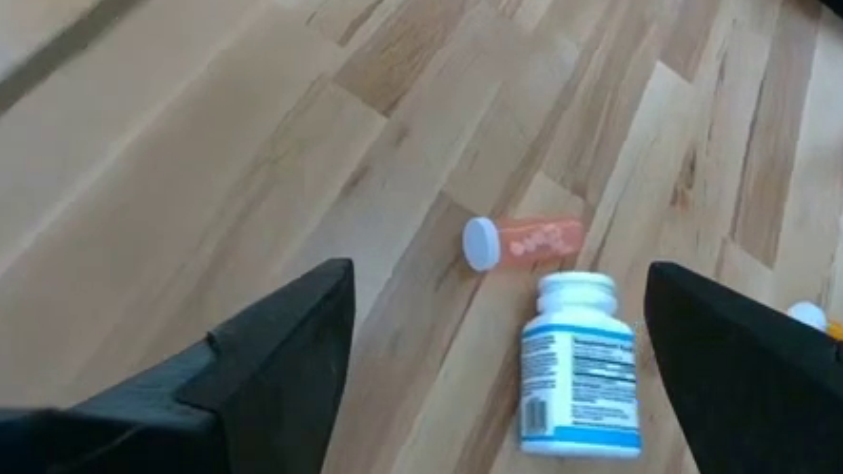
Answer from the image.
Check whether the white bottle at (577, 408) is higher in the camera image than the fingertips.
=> No.
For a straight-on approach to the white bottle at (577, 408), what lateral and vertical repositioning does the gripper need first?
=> The offset is 4.3 centimeters right and 13.2 centimeters down.
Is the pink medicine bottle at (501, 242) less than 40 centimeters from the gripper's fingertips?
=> yes
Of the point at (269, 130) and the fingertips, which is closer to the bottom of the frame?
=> The fingertips are nearer the bottom of the frame than the point at (269, 130).
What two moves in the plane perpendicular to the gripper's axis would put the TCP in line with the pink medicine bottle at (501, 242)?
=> To center the pink medicine bottle at (501, 242) on the tool axis, the gripper moves 1.3 centimeters right and 8.7 centimeters down.
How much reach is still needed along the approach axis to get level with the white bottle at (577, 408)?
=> 12.7 centimeters along the approach axis.
